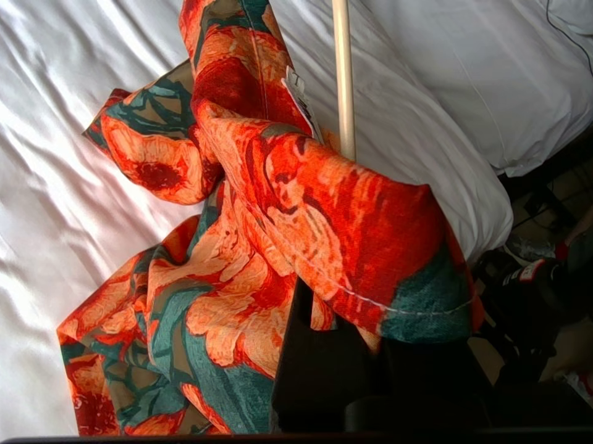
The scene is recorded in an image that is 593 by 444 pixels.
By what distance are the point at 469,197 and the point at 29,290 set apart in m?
0.563

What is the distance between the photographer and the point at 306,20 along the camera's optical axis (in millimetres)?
625

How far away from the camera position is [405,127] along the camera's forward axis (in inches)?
23.83

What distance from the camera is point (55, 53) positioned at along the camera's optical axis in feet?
1.445

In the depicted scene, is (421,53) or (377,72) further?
(421,53)

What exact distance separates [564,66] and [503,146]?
0.239m

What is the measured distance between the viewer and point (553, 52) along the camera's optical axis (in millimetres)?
1006

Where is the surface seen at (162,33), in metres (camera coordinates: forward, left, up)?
(0.507, 0.166, 0.234)

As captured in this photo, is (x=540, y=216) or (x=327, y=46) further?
(x=540, y=216)

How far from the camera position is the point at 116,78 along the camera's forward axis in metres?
0.456

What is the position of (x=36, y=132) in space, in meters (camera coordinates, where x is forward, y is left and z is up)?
(0.399, 0.251, 0.086)

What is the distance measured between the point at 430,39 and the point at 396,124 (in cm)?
64.5

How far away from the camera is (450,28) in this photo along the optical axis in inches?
41.58

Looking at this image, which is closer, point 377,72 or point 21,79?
point 21,79

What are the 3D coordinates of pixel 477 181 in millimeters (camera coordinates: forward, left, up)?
(628, -290, 65)

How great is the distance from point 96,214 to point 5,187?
77 mm

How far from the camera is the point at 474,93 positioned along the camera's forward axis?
3.509 ft

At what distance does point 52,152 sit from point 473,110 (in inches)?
40.45

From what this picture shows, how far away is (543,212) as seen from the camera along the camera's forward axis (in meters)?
1.525

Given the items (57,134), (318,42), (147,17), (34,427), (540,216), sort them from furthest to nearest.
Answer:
(540,216), (318,42), (147,17), (57,134), (34,427)

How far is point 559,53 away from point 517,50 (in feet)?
0.399

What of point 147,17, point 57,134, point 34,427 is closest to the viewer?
point 34,427

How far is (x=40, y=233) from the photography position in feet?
1.182
